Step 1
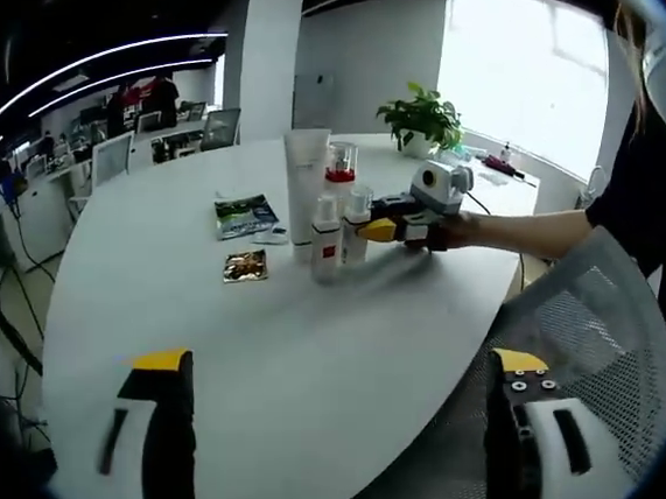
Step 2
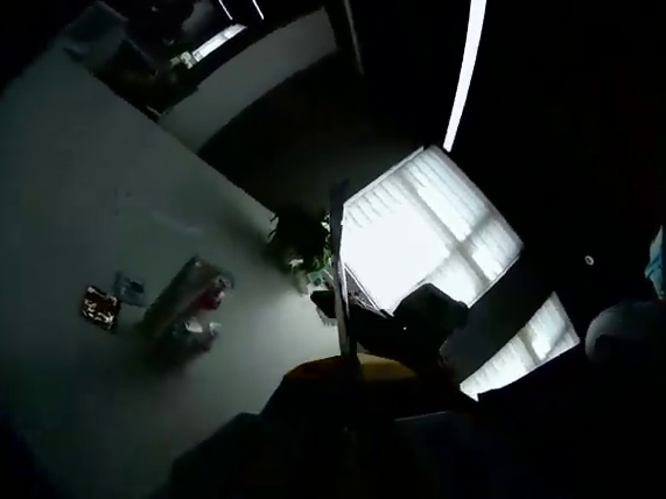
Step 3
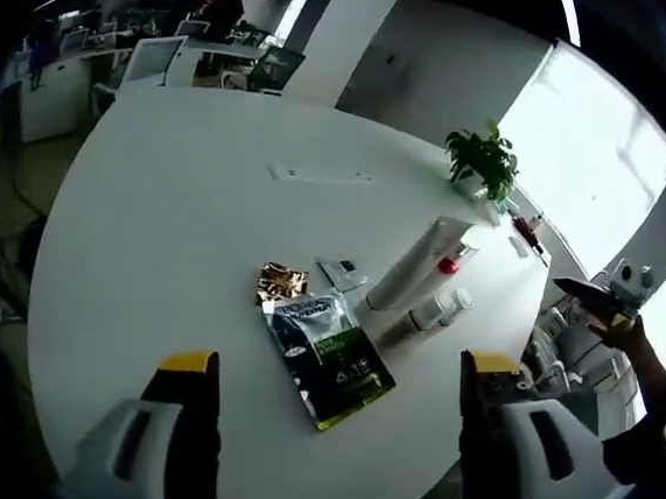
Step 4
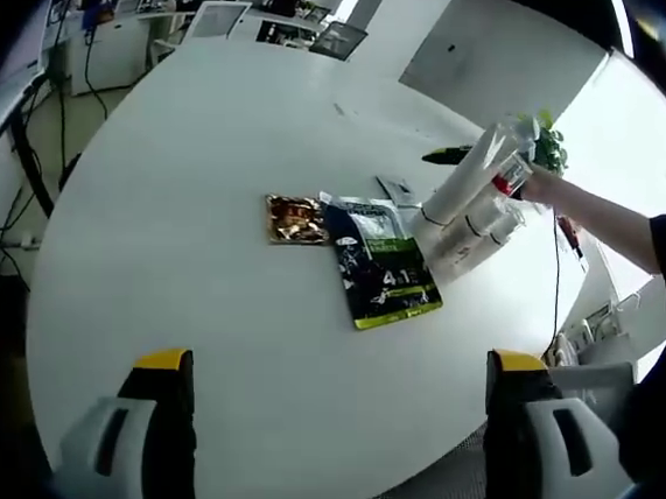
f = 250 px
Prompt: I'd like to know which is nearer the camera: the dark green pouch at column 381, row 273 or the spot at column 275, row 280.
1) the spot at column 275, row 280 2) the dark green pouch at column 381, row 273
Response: 1

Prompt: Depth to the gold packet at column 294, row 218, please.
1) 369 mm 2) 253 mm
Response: 2

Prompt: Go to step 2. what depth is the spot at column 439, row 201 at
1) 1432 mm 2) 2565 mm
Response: 2

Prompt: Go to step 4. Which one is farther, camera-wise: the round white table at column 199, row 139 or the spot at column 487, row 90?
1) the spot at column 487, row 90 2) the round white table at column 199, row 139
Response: 1

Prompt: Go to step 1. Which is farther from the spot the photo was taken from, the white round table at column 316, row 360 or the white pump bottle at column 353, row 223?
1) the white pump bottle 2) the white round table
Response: 1

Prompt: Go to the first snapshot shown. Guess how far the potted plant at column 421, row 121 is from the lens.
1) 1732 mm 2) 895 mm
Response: 2

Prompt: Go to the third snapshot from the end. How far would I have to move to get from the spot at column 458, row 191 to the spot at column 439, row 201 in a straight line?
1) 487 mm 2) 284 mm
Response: 2

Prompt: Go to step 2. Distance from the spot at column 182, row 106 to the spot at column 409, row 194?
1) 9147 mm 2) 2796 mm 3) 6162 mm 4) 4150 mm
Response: 2

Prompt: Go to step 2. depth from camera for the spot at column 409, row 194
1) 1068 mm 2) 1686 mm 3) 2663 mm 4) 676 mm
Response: 3

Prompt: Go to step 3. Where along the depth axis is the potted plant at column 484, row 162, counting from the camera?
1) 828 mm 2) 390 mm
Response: 1

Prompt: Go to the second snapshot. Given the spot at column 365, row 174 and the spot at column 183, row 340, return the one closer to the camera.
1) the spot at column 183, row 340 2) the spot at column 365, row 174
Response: 1

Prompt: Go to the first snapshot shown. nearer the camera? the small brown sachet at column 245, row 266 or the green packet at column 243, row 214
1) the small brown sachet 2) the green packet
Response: 1

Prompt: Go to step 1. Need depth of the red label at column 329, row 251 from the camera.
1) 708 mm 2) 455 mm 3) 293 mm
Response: 3

